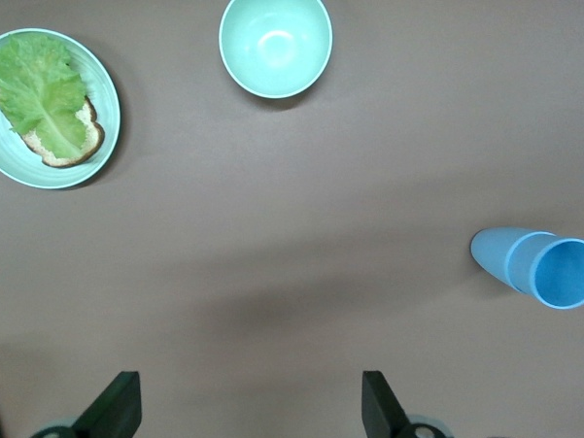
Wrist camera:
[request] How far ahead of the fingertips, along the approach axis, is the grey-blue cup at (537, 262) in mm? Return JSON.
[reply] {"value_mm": 236}
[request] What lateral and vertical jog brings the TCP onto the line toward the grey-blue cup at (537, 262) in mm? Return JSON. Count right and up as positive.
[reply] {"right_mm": 289, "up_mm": 14}
